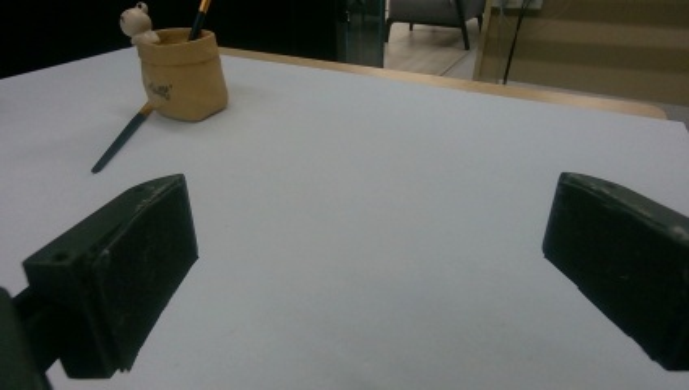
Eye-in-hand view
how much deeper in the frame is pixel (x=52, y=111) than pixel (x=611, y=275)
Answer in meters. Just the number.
0.336

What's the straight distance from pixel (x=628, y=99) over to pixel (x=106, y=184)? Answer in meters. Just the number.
1.631

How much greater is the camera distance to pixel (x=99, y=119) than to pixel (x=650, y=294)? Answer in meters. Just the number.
0.318

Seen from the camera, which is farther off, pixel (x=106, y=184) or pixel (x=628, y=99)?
pixel (x=628, y=99)

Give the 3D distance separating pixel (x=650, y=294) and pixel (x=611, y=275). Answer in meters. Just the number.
0.008

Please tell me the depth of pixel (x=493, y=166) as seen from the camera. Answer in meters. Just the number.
0.277

